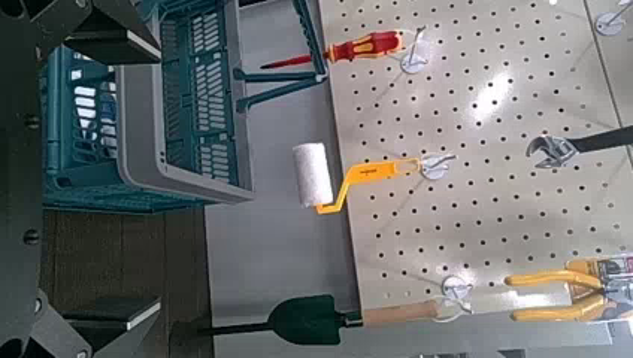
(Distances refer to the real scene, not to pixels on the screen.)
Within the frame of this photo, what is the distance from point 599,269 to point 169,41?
616 millimetres

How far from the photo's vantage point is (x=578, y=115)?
462mm

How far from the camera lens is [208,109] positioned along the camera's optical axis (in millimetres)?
434

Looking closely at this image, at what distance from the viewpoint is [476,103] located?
488mm

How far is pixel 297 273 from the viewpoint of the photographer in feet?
1.75

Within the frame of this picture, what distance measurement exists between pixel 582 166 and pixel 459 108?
18.7cm

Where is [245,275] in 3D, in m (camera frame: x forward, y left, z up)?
(0.550, 0.123, -0.161)

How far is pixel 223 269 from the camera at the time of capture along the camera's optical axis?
1.837 feet

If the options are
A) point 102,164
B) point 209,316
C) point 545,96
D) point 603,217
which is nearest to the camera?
point 102,164

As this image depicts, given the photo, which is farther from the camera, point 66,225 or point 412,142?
point 412,142

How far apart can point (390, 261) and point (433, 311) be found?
115 mm

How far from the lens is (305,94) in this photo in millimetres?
579

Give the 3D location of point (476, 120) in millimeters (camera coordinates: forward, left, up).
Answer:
(485, -240, 92)

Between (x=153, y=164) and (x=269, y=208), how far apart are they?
0.34 metres

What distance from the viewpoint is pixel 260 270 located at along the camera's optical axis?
54.7cm

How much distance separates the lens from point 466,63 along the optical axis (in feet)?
1.64

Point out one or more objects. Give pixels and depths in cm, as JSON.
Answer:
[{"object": "crate", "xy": [179, 134], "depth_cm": 43.3}]

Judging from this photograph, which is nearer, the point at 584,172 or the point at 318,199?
the point at 318,199
